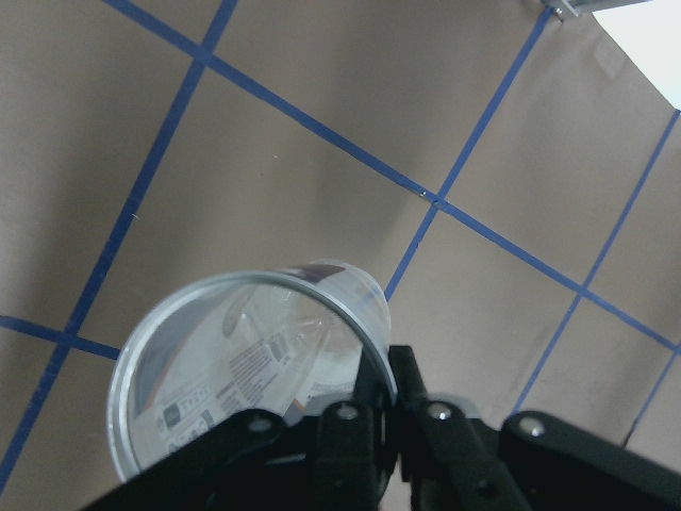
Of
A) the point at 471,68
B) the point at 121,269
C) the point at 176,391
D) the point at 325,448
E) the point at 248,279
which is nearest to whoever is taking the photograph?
the point at 325,448

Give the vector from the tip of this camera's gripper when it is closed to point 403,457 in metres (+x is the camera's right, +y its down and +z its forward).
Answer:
(0.002, 0.012, -0.034)

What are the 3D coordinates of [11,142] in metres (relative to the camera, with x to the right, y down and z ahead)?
(-0.226, -0.075, 0.331)

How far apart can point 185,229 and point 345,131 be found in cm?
15.3

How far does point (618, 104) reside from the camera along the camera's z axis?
53.1cm

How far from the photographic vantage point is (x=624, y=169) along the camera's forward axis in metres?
0.562

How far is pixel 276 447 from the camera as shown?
0.104 m

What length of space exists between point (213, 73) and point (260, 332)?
215 millimetres

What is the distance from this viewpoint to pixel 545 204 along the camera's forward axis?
0.529m

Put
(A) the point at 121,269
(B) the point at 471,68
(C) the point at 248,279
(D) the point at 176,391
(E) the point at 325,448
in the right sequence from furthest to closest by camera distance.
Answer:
1. (B) the point at 471,68
2. (A) the point at 121,269
3. (D) the point at 176,391
4. (C) the point at 248,279
5. (E) the point at 325,448

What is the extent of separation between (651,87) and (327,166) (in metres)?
0.386

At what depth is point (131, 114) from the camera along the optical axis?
13.93 inches

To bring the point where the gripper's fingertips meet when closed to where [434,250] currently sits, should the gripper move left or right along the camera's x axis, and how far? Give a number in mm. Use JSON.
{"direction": "right", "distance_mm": 73}

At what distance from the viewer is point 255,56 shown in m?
0.376

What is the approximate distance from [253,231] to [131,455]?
267mm

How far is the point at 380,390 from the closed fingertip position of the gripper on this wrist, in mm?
20

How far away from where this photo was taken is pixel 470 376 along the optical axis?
1.826ft

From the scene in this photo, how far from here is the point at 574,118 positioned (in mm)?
513

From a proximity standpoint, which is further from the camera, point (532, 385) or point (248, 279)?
point (532, 385)

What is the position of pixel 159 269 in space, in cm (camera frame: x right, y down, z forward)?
(-14.9, 1.3, 39.1)

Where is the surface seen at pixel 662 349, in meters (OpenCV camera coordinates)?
(0.434, 0.133, 0.687)

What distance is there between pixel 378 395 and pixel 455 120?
37.3 cm

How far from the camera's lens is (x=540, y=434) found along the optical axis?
4.10 inches

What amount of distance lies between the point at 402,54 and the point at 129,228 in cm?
26.2

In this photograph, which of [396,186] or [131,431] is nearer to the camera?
[131,431]

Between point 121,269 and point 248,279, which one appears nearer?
point 248,279

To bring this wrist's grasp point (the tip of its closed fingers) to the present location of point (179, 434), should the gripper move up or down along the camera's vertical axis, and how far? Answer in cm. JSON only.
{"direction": "down", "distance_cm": 2.8}
